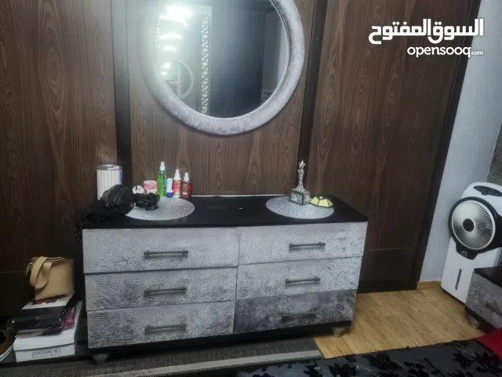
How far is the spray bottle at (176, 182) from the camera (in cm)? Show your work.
Opposite edges: (177, 168), (176, 197)
True span ≈ 18.0 cm
Span in pixels = √((177 − 176)² + (197 − 168)²) = 29 px
Focal length ≈ 350 px
Distance from the camera = focal length × true span ÷ span in pixels = 350 × 18.0 ÷ 29 = 217.2 cm
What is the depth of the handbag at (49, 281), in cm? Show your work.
Opposite edges: (25, 274), (73, 274)
True span ≈ 26.7 cm
Span in pixels = 73 − 25 = 48 px
Distance from the camera = focal length × true span ÷ span in pixels = 350 × 26.7 ÷ 48 = 194.7 cm
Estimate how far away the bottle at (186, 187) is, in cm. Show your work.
Opposite edges: (186, 171), (186, 199)
True span ≈ 16.7 cm
Span in pixels = 199 − 171 = 28 px
Distance from the camera = focal length × true span ÷ span in pixels = 350 × 16.7 ÷ 28 = 208.8 cm
